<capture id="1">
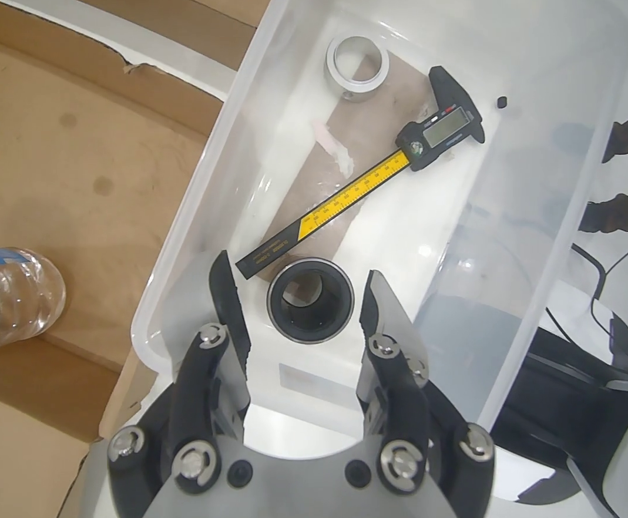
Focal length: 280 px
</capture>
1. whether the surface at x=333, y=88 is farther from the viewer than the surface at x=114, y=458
Yes.
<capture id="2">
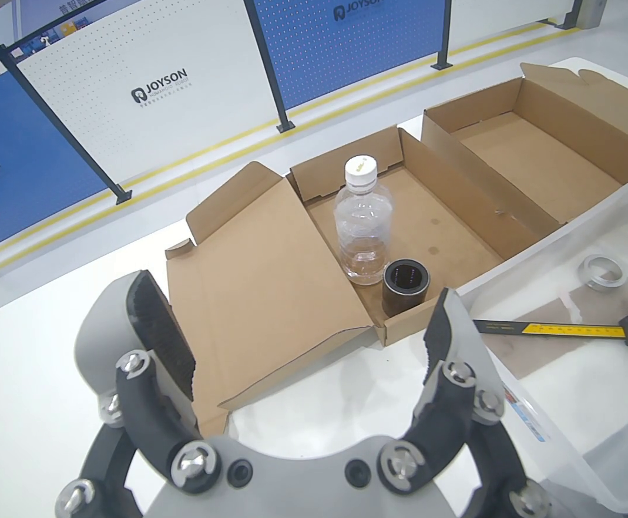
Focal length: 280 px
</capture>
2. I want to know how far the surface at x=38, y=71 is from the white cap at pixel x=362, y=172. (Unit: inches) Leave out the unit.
94.8
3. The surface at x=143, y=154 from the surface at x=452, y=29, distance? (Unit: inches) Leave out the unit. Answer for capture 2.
104.3
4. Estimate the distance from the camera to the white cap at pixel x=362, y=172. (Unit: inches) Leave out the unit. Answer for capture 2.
10.6
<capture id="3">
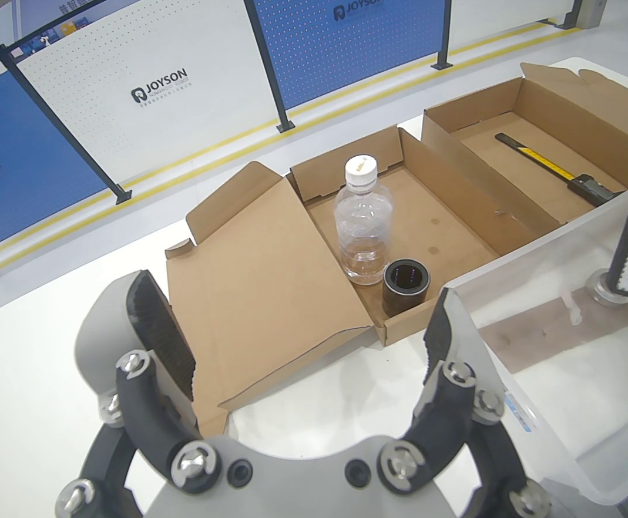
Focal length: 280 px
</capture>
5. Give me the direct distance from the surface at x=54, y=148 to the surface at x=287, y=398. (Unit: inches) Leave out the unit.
100.9
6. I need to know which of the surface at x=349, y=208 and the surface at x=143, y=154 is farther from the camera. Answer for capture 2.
surface at x=143, y=154
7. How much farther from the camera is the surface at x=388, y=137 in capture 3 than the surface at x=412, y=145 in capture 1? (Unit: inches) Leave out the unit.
10.9
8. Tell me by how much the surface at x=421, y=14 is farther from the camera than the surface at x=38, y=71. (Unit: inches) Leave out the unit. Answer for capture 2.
22.7
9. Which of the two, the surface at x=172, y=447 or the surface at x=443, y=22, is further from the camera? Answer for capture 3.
surface at x=443, y=22
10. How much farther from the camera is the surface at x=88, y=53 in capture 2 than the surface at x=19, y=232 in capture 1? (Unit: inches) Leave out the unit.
55.2
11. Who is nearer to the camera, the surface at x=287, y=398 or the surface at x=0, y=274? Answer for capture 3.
surface at x=287, y=398
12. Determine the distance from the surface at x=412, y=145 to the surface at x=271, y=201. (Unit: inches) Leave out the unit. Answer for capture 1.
4.7
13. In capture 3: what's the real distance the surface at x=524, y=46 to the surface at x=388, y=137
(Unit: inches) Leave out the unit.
113.9
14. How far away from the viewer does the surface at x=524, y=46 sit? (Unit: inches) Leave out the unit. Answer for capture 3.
91.6
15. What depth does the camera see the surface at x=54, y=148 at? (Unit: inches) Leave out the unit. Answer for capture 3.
73.0
